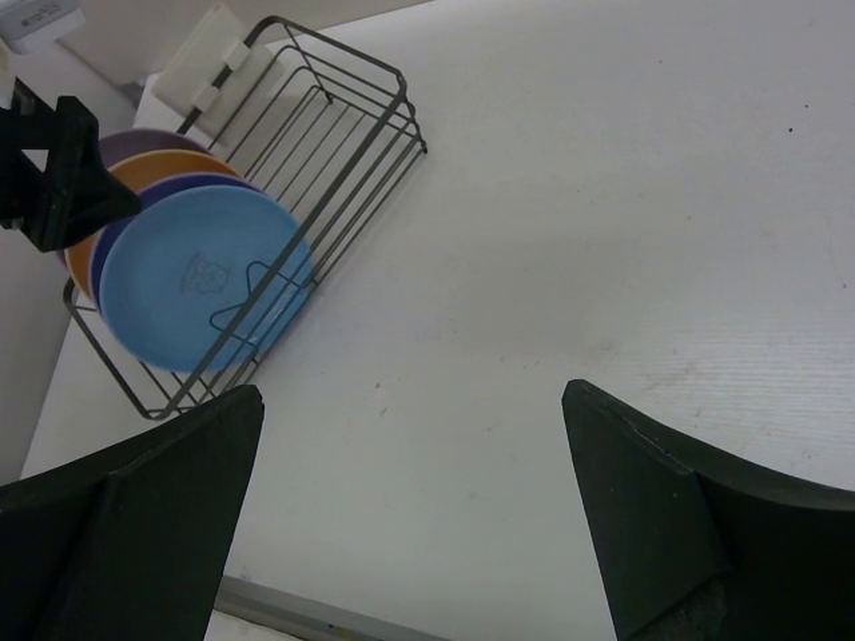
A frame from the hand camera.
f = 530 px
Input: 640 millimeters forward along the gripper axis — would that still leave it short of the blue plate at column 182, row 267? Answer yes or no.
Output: no
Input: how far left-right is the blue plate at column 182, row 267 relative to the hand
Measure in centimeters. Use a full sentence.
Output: The lateral offset of the blue plate at column 182, row 267 from the gripper fingertips is 22.0 centimeters left.
